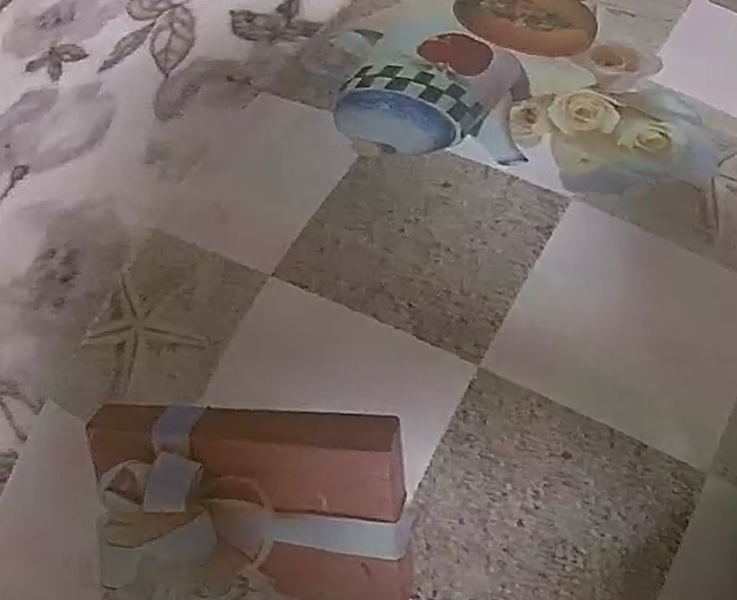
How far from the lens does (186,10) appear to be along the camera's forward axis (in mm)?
277

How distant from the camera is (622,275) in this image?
0.618 feet

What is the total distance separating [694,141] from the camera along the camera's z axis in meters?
0.208

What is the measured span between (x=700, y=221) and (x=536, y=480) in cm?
9.4

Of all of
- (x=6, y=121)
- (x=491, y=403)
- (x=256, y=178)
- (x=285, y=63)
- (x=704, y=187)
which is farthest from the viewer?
(x=6, y=121)

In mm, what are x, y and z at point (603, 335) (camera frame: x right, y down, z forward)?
(62, 9, 181)

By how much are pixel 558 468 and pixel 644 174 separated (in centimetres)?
9.8

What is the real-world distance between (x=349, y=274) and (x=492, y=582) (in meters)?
0.093

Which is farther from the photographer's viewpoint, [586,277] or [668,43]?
[668,43]

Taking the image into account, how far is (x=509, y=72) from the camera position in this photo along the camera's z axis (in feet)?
0.756

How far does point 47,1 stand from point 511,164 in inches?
10.19

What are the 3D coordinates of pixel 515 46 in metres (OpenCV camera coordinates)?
(0.046, -0.092, 0.237)

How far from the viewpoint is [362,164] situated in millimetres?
219

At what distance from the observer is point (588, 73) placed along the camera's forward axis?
227mm

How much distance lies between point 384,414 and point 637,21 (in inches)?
6.88

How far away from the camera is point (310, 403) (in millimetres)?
184

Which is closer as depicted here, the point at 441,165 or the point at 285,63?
the point at 441,165

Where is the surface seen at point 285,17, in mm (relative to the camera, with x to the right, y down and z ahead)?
(-37, -111, 262)

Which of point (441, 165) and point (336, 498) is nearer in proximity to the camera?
point (336, 498)

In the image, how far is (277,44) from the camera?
255 millimetres

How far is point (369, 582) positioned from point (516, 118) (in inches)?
5.80

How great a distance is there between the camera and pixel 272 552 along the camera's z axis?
0.168m

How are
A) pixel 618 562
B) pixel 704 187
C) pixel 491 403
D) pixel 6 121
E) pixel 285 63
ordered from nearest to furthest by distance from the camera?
pixel 618 562 < pixel 491 403 < pixel 704 187 < pixel 285 63 < pixel 6 121
